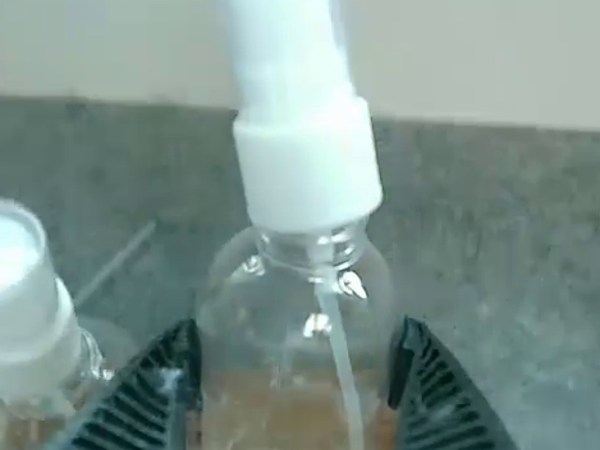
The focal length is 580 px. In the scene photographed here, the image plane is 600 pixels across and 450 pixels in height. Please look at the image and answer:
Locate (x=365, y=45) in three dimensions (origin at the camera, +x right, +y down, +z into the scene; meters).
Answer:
(0.034, -0.092, 0.297)

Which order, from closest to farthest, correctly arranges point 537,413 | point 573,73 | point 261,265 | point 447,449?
1. point 447,449
2. point 261,265
3. point 537,413
4. point 573,73

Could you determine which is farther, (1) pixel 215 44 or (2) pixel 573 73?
(1) pixel 215 44

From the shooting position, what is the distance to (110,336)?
252mm

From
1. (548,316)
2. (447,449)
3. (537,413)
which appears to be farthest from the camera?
(548,316)

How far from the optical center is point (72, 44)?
13.18 inches

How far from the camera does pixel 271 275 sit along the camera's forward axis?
0.110 metres

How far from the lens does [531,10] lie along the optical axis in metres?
0.267

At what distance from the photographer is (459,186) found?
29.1cm

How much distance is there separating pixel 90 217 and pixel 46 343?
19.6 cm

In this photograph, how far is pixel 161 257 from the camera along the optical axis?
278 mm

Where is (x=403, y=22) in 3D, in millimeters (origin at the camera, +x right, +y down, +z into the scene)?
(51, -99, 283)

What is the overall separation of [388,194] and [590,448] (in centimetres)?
14.1

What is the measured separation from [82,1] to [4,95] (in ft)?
0.337

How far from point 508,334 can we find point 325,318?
0.154 metres

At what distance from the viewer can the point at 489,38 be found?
28.1 centimetres

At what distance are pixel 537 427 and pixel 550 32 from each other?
17.9cm

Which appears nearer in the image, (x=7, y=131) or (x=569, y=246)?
(x=569, y=246)

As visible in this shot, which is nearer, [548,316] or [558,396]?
[558,396]

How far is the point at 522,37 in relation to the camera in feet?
0.910

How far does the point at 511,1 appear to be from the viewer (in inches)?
10.46

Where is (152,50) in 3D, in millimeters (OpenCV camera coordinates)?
(-83, -98, 327)

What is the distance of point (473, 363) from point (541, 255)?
0.214 ft
